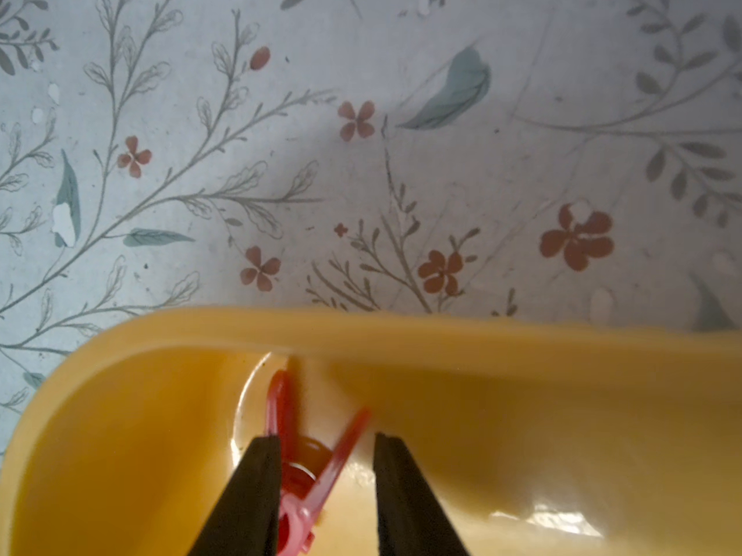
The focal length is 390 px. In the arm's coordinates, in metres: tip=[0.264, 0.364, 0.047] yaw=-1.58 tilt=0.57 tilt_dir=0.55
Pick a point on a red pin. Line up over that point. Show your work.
Red pin: at (304, 508)
Going straight down, the gripper lands at: (353, 418)
Gap right in the image ≈ -0.014 m
Gap up in the image ≈ -0.023 m
Image right, in the arm's axes = (cos(yaw), sin(yaw)) = (cos(-1.58), sin(-1.58)) = (-0.009, -1.000)
Image up, in the arm's axes = (-sin(yaw), cos(yaw)) = (1.000, -0.009)
Move = gap right × image right + gap up × image up = -0.014 × (-0.009, -1.000) + (-0.023) × (1.000, -0.009) = (-0.023, 0.014) m
Target = tip + move = (0.264, 0.364) + (-0.023, 0.014) = (0.241, 0.378) m
Distance to move = √((-0.023)² + 0.014²) = 0.027 m
Already lined up (within 0.02 m)? 0.027 ≥ 0.02, so no
